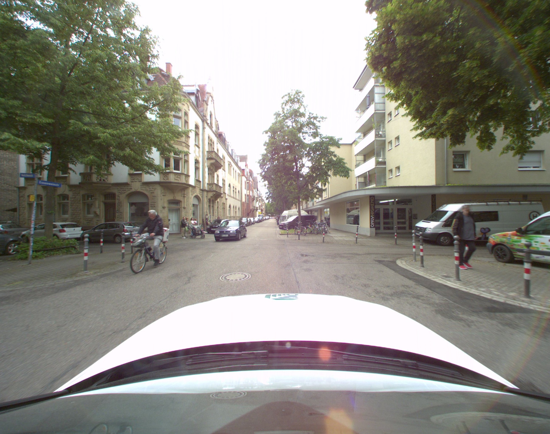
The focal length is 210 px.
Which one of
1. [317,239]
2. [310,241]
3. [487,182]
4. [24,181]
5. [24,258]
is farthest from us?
[24,181]

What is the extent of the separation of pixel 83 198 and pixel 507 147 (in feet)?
100

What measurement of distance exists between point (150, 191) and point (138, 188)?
1108mm

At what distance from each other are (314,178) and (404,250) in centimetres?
1133

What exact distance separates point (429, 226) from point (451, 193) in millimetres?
5179

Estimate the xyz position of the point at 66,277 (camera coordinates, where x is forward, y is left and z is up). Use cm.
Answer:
(534, 552, -157)

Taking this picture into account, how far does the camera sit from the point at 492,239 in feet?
23.0

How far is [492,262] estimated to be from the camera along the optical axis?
635cm

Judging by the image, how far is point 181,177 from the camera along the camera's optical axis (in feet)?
59.1

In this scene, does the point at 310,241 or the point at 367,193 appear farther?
the point at 367,193

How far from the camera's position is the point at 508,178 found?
47.5 feet

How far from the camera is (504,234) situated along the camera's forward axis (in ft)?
21.7

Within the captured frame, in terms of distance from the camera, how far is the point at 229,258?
287 inches

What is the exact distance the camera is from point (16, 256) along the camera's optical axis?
7921 millimetres

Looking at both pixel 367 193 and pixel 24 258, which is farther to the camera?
pixel 367 193

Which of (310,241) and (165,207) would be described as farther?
(165,207)

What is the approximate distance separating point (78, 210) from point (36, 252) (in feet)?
46.1

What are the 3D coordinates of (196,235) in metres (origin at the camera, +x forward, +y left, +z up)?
(16.51, 6.64, -1.56)

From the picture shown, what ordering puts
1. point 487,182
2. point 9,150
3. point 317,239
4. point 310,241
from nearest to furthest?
point 9,150 < point 310,241 < point 317,239 < point 487,182

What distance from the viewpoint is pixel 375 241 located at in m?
12.6

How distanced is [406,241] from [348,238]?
3.33 m

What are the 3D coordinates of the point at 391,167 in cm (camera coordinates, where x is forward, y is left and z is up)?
(1987, -1088, 459)

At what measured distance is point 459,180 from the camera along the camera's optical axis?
14.4 meters
